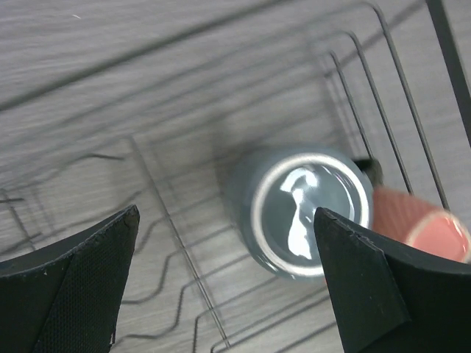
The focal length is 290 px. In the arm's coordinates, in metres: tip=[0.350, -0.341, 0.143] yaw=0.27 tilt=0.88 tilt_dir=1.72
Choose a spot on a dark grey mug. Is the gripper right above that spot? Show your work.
Dark grey mug: at (275, 190)
Where the gripper would land: (211, 196)
Error right in the image ≈ 0.027 m
Error up in the image ≈ 0.011 m
Image right, in the arm's axes = (cos(yaw), sin(yaw)) = (cos(0.27), sin(0.27)) = (0.964, 0.267)
Image up, in the arm's axes = (-sin(yaw), cos(yaw)) = (-0.267, 0.964)
Move = error right × image right + error up × image up = 0.027 × (0.964, 0.267) + 0.011 × (-0.267, 0.964) = (0.023, 0.018) m
New position = tip + move = (0.350, -0.341) + (0.023, 0.018) = (0.373, -0.323) m
Length of the move = √(0.023² + 0.018²) = 0.029 m
Lined up (within 0.02 m)? 0.029 ≥ 0.02, so no
